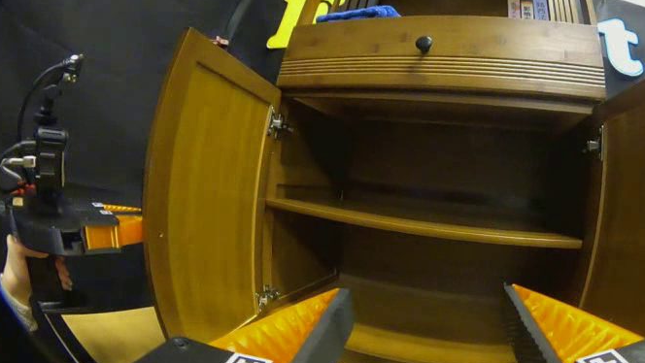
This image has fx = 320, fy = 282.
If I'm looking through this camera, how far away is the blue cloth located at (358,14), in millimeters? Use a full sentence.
The blue cloth located at (358,14) has a depth from the camera of 549 millimeters.

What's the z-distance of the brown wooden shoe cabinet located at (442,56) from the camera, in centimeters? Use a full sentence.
From where the picture was taken, the brown wooden shoe cabinet located at (442,56) is about 41.9 centimeters away.

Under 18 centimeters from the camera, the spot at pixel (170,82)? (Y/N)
N

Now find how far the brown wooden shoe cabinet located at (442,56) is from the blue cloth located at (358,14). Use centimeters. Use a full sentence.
The estimated distance from the brown wooden shoe cabinet located at (442,56) to the blue cloth located at (358,14) is 24.3 centimeters.

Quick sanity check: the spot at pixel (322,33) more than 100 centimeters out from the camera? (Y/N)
N

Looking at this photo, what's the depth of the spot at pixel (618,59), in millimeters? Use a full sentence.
The spot at pixel (618,59) appears at a camera distance of 621 millimeters.

